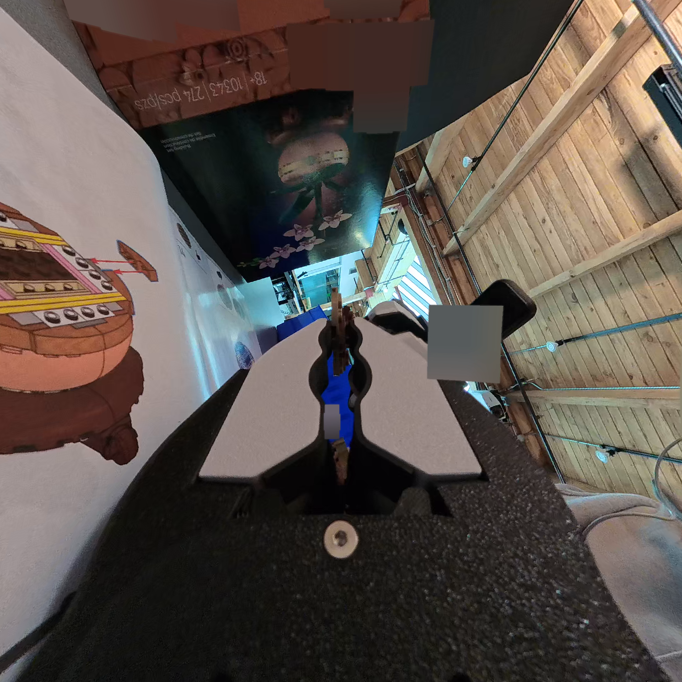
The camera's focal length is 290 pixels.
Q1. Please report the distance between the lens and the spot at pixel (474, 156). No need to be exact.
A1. 377 cm

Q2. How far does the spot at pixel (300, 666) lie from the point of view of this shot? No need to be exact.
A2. 4 cm

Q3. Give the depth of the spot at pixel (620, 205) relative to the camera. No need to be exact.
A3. 235 cm

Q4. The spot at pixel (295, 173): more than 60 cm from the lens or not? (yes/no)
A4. No

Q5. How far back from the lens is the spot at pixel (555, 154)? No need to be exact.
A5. 275 cm

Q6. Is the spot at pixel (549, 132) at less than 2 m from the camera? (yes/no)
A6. No

